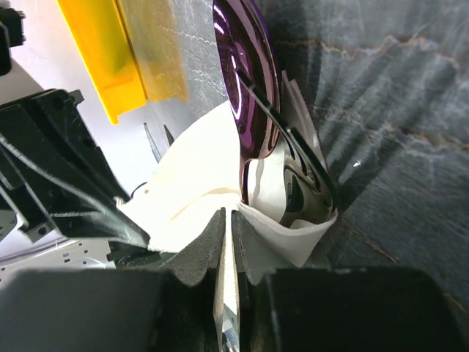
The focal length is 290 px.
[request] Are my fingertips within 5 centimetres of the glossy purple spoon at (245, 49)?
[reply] No.
